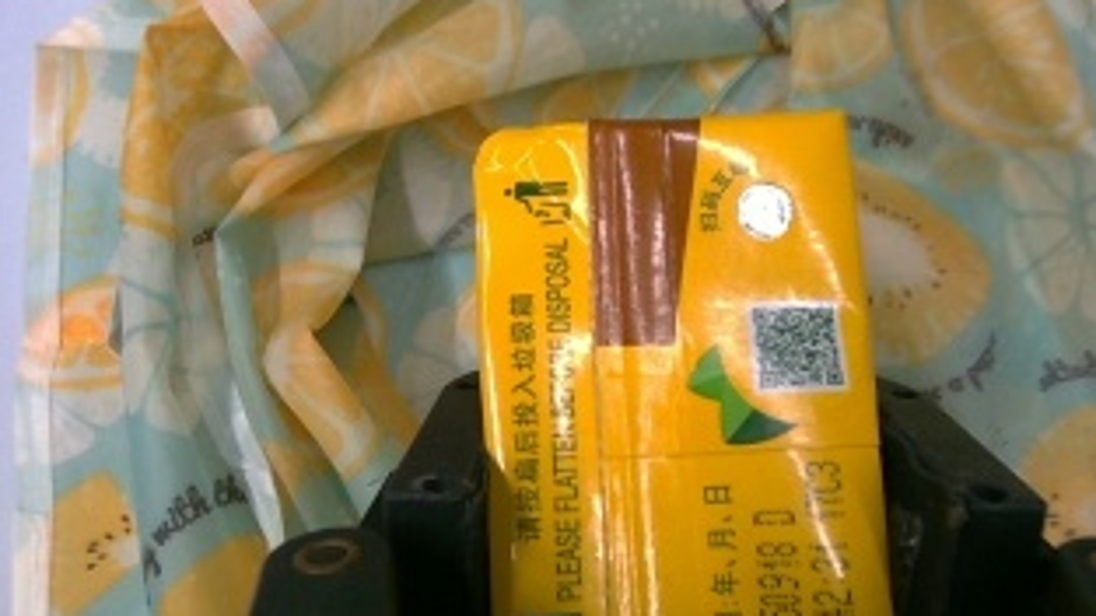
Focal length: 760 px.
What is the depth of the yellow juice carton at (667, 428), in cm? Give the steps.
Actual span ≈ 3.9 cm
Endpoints: (487, 442), (872, 414)
Apparent span = √((872 - 487)² + (442 - 414)²) = 386 px
Depth = focal length · actual span / apparent span = 760 · 3.9 / 386 = 7.7 cm
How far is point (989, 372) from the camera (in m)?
0.157
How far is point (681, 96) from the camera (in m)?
0.173
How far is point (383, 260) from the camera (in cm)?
18.6
